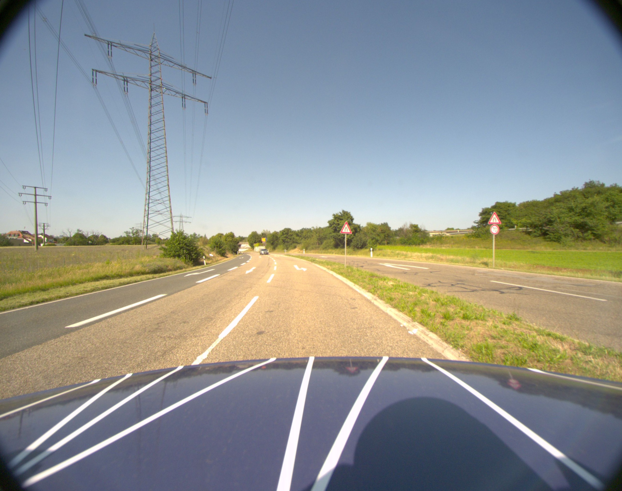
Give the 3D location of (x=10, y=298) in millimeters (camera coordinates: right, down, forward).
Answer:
(-11065, 1836, 8002)

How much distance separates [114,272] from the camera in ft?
43.7

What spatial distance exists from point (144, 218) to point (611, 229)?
8628 centimetres

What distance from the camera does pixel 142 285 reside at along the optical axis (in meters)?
11.1

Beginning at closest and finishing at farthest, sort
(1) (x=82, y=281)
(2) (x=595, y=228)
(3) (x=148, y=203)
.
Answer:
(1) (x=82, y=281)
(2) (x=595, y=228)
(3) (x=148, y=203)

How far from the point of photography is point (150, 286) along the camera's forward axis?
10697 millimetres

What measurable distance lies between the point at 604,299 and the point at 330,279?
8.65 meters

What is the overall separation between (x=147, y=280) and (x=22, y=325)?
300 inches

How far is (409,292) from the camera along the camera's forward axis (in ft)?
22.2

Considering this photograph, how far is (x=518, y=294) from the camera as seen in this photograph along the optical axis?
678 centimetres

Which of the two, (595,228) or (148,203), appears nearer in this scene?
(595,228)

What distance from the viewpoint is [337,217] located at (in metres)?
46.3

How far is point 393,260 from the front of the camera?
21.6 metres

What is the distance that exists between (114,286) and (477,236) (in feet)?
213

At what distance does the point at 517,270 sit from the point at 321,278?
12.1 metres

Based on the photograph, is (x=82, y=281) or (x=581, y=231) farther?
(x=581, y=231)

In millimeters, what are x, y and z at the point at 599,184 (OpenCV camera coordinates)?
(82852, -18453, 63008)

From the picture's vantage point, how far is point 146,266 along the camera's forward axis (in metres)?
16.5

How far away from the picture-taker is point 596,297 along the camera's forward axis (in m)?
6.07

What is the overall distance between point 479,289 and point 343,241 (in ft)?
129

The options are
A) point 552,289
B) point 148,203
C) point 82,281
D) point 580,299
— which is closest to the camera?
point 580,299

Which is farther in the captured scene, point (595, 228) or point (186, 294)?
point (595, 228)

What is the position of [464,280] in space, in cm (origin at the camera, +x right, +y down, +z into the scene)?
(653, 142, 938)
